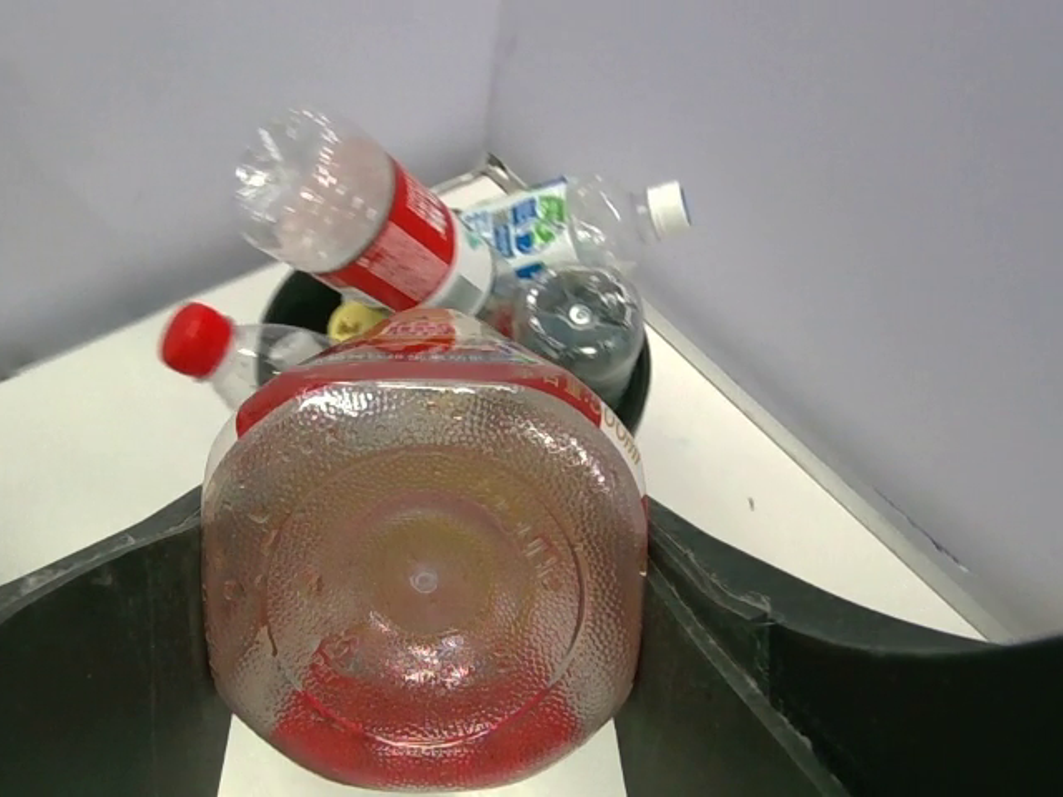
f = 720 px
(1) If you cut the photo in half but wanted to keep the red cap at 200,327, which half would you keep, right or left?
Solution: left
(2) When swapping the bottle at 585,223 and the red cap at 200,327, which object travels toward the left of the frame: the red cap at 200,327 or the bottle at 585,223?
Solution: the bottle
